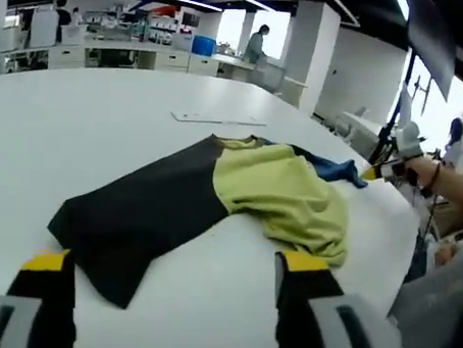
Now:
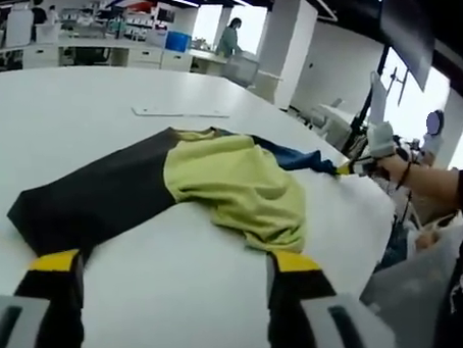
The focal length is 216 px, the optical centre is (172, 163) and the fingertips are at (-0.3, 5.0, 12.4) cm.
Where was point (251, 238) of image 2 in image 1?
[302, 251]
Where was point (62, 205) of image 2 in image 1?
[110, 215]
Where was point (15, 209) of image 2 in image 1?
[57, 220]
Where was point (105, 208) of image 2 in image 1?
[156, 219]
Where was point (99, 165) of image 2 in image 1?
[148, 173]
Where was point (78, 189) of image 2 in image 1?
[126, 198]
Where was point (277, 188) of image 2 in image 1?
[324, 200]
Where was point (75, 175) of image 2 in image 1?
[122, 182]
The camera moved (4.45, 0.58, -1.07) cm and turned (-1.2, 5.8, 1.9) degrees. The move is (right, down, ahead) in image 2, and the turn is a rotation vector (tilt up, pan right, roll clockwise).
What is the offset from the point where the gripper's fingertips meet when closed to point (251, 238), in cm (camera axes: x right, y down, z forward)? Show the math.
In image 1: (302, 251)
Lens distortion: too large to triangulate
Estimated depth ~ 24.9 cm
Right of the camera ~ 10.1 cm
Down from the camera ~ 9.5 cm
Offset = (right, down, depth) - fingertips = (10.1, 9.5, 24.9) - (-0.3, 5.0, 12.4) = (10.4, 4.5, 12.5) cm
Between the fingers? no
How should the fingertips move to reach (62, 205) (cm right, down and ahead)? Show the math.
In image 1: (110, 215)
Lens distortion: too large to triangulate
Estimated depth ~ 24.0 cm
Right of the camera ~ -13.6 cm
Down from the camera ~ 5.2 cm
Offset = (right, down, depth) - fingertips = (-13.6, 5.2, 24.0) - (-0.3, 5.0, 12.4) = (-13.3, 0.2, 11.6) cm
Between the fingers? no
